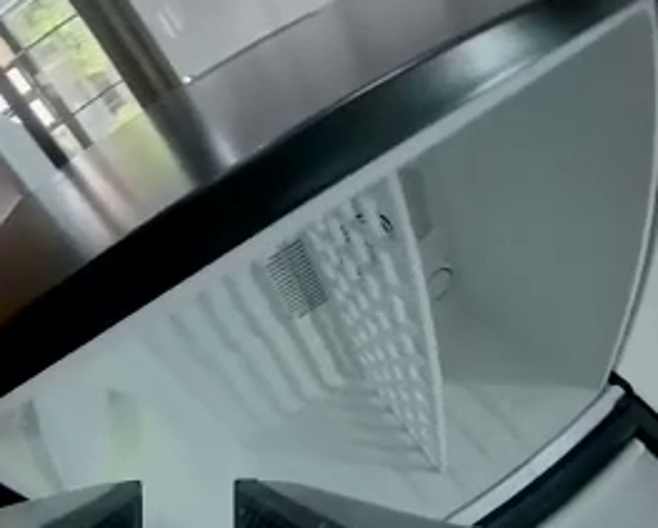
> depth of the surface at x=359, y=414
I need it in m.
I'd say 0.468 m.
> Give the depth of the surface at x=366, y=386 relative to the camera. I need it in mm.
Roughly 496 mm.
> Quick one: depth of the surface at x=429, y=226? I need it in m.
Close to 0.476 m.
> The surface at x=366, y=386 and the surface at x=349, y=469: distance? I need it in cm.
11.2 cm
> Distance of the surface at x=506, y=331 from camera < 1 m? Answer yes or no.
yes
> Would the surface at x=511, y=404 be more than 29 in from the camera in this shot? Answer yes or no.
no
